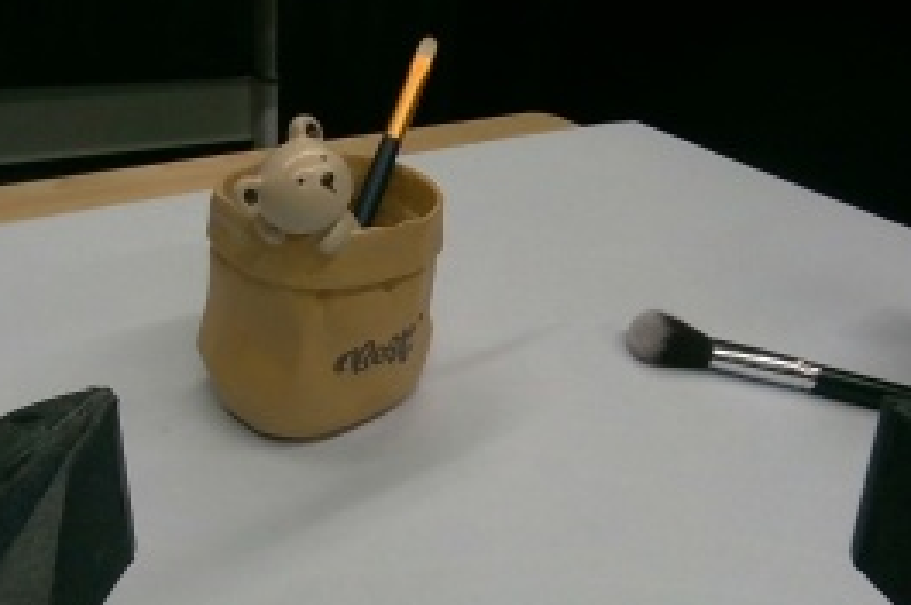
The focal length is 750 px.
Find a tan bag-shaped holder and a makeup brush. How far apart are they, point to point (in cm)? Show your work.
Tan bag-shaped holder: at (317, 321), depth ≈ 23.4 cm
Makeup brush: at (665, 342), depth ≈ 32.4 cm
Difference in the image plane ≈ 13.9 cm
Depth difference = 32.4 - 23.4 = 9.0 cm
Straight-line distance = √(difference in the image plane² + depth difference²) = √(13.9² + 9.0²) = 16.6 cm
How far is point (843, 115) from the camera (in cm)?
103.3
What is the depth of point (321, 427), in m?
0.257
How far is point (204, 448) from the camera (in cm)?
25.4
